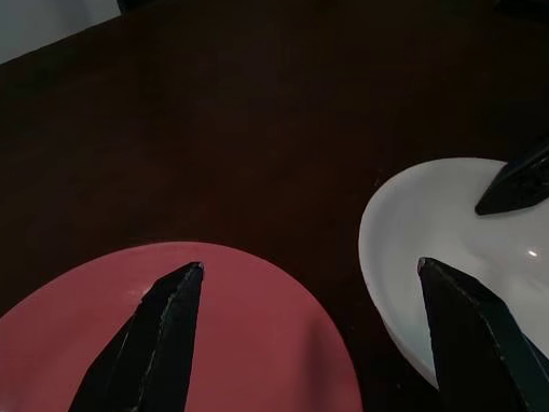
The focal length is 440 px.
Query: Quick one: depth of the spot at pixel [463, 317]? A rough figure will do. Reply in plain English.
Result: The spot at pixel [463, 317] lies at roughly 9cm from the camera.
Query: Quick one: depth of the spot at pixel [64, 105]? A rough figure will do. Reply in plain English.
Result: The spot at pixel [64, 105] lies at roughly 41cm from the camera.
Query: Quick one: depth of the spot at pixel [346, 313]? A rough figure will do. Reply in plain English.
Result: The spot at pixel [346, 313] lies at roughly 24cm from the camera.
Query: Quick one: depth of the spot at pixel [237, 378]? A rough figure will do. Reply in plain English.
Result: The spot at pixel [237, 378] lies at roughly 21cm from the camera.
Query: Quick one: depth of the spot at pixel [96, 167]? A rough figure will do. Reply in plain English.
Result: The spot at pixel [96, 167] lies at roughly 34cm from the camera.
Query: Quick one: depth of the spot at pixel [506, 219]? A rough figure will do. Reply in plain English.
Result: The spot at pixel [506, 219] lies at roughly 25cm from the camera.
